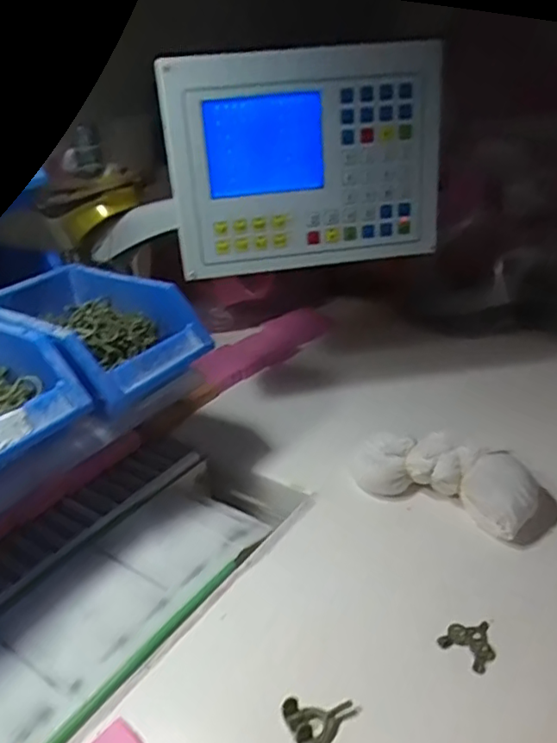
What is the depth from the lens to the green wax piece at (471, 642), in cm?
39.9
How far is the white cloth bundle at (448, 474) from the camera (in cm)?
51.8
